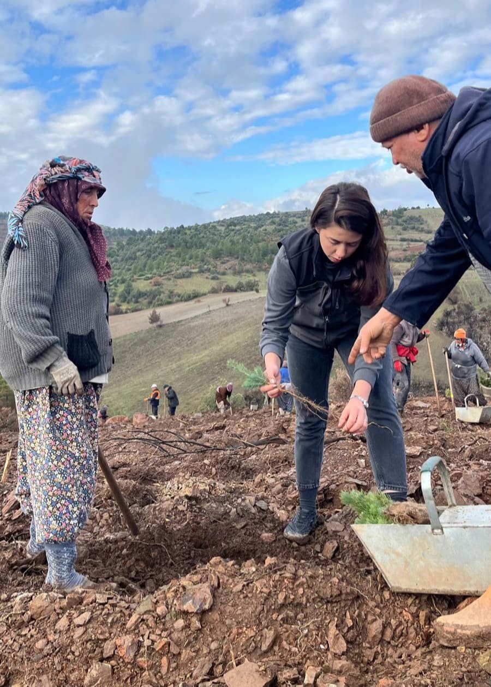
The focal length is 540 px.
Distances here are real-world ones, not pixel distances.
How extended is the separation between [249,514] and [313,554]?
1.97 feet

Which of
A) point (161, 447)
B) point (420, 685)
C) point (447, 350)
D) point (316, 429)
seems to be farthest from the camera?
point (447, 350)

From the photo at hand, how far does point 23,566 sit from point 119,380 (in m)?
20.3

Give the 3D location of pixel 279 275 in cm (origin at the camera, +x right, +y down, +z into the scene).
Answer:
(15, -30, 242)

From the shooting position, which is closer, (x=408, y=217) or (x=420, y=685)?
(x=420, y=685)

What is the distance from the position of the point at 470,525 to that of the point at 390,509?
0.28 metres

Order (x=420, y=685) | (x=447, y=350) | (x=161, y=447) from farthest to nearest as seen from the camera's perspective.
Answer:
(x=447, y=350)
(x=161, y=447)
(x=420, y=685)

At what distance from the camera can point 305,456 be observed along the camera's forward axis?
2.78 meters

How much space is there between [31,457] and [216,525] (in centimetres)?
121

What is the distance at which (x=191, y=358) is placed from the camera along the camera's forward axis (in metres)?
22.5

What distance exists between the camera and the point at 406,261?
27.9m

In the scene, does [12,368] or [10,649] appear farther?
[12,368]

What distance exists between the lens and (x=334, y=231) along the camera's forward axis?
7.27ft

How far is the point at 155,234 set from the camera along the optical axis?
71375mm

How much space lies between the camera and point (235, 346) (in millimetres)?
21141

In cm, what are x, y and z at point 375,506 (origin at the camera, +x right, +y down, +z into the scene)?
(51, 64, 212)

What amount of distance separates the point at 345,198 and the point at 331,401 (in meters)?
7.44

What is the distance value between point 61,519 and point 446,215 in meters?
1.97

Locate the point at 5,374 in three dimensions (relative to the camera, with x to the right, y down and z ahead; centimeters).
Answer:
(-104, 13, 235)

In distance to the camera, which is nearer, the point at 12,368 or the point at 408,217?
the point at 12,368

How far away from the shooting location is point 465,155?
142cm

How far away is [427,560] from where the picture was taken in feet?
6.09

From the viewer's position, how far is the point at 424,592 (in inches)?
74.9
